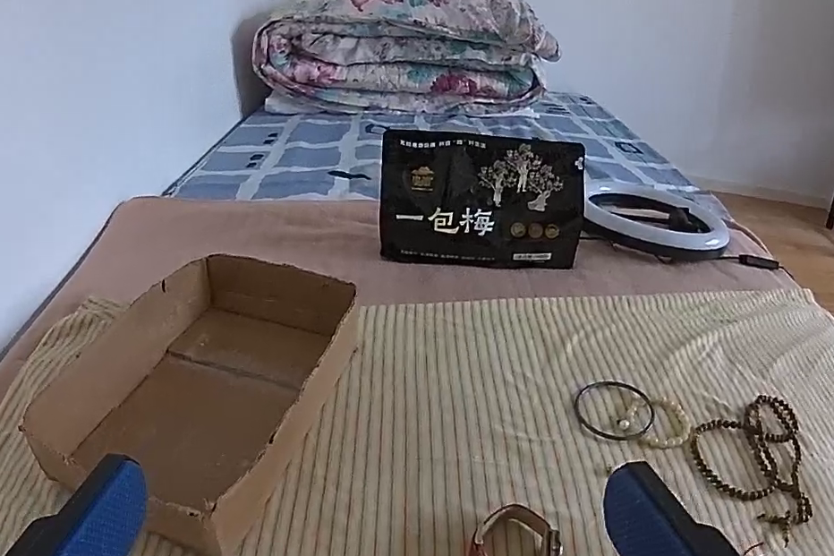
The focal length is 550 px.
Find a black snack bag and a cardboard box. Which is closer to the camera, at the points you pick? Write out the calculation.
Black snack bag: at (470, 199), depth ≈ 60.9 cm
Cardboard box: at (207, 384), depth ≈ 44.7 cm
Depths: 44.7 < 60.9
Answer: cardboard box
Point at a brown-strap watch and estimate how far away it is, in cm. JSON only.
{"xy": [549, 543], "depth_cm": 30.7}
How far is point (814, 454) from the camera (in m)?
0.357
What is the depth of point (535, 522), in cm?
32.3
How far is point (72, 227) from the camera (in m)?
0.630
